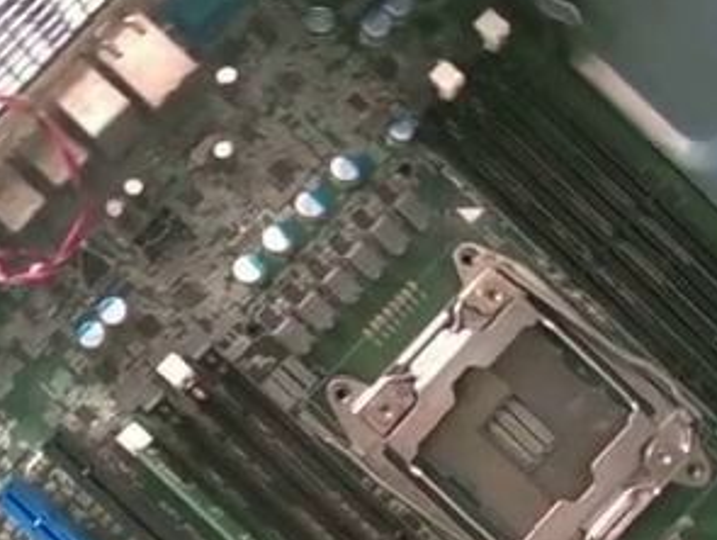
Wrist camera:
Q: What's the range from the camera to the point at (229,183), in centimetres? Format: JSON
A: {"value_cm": 29.3}
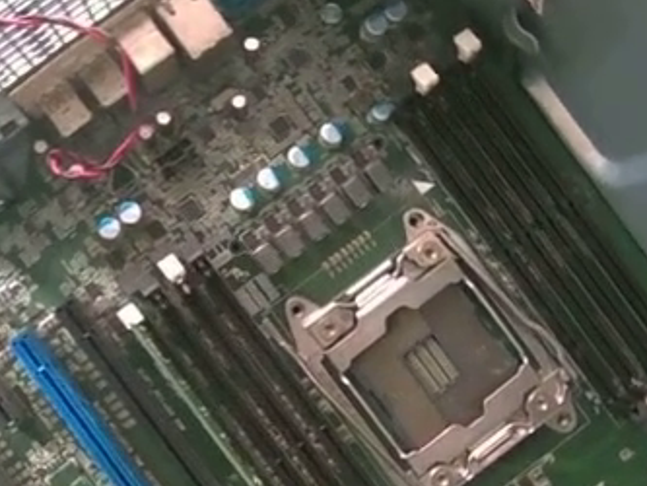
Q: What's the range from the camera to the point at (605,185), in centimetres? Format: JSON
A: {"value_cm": 30.0}
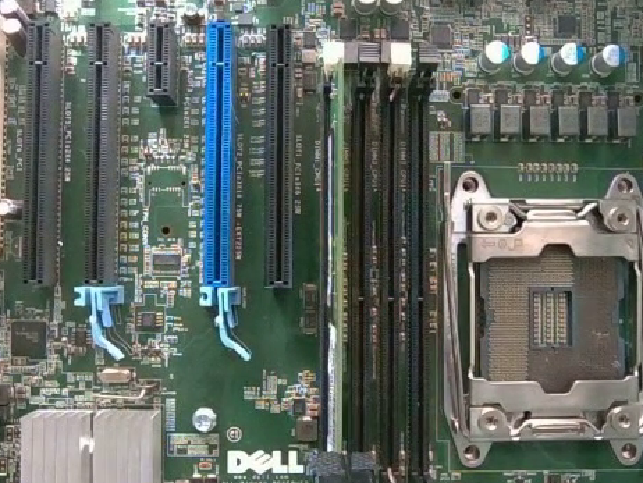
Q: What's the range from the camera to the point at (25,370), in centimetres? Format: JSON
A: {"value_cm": 18.7}
